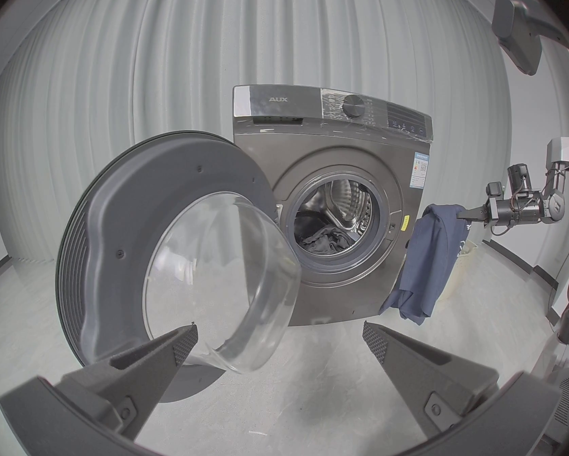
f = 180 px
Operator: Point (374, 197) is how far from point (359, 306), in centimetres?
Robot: 45.6 centimetres
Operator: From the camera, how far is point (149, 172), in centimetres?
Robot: 13.7 centimetres
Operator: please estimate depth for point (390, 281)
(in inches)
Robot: 25.1 inches
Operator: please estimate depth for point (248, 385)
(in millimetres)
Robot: 451 millimetres
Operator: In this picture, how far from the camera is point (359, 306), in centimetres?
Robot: 67.3 centimetres
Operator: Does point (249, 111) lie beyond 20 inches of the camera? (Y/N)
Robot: N
